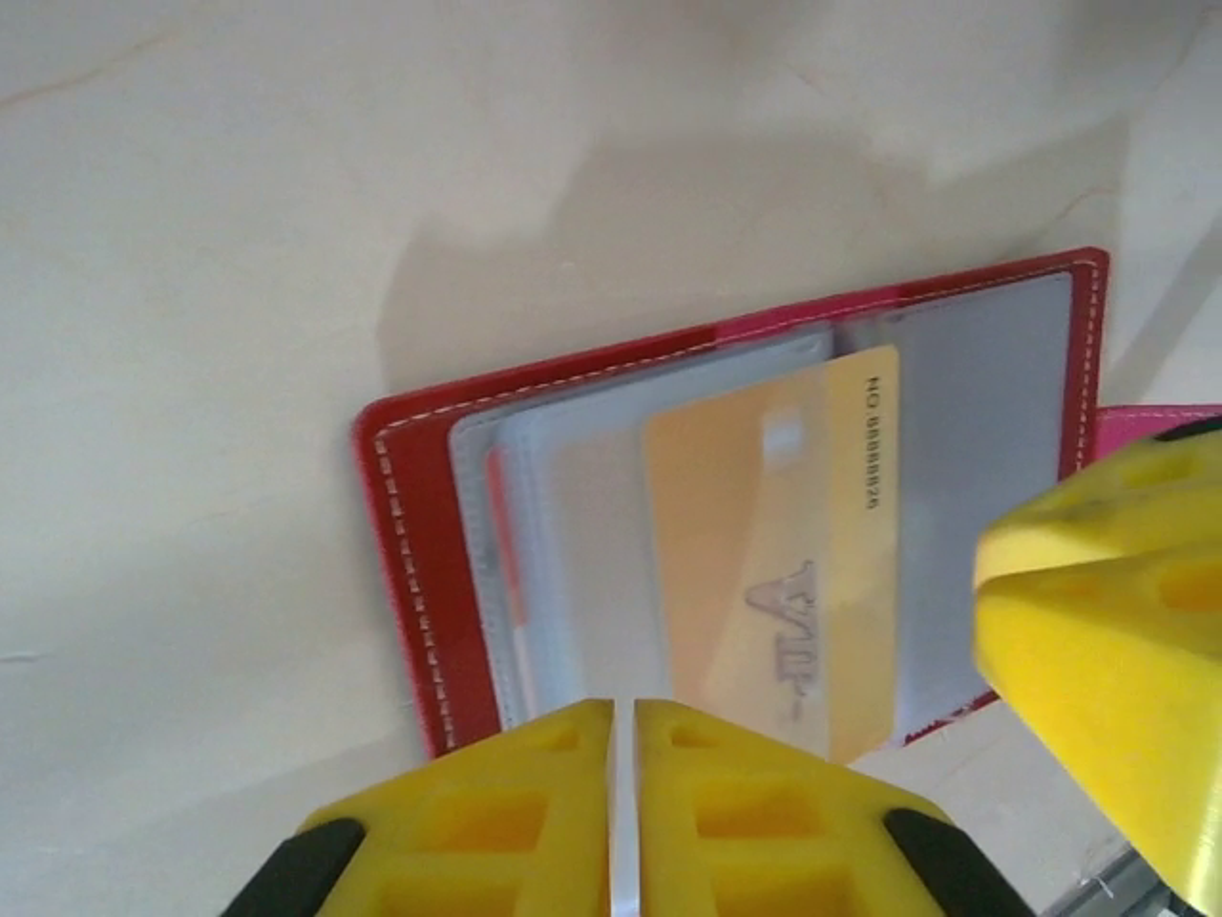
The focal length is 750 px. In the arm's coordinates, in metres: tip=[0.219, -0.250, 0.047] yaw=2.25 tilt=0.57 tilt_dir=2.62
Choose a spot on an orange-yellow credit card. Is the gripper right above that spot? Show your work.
Orange-yellow credit card: pixel (774, 554)
Where the gripper would land: (548, 661)
Gap right in the picture ≈ 0.042 m
Gap up in the picture ≈ 0.009 m
Picture right, in the arm's axes = (cos(yaw), sin(yaw)) = (cos(2.25), sin(2.25)) = (-0.628, 0.778)
Picture up, in the arm's axes = (-sin(yaw), cos(yaw)) = (-0.778, -0.628)
Move = gap right * picture right + gap up * picture up = 0.042 * (-0.628, 0.778) + 0.009 * (-0.778, -0.628) = (-0.033, 0.027) m
Goal = tip + move = (0.219, -0.250) + (-0.033, 0.027) = (0.186, -0.223) m
Distance to move = sqrt((-0.033)^2 + 0.027^2) = 0.043 m
Lined up (within 0.02 m)? 0.043 >= 0.02, so no
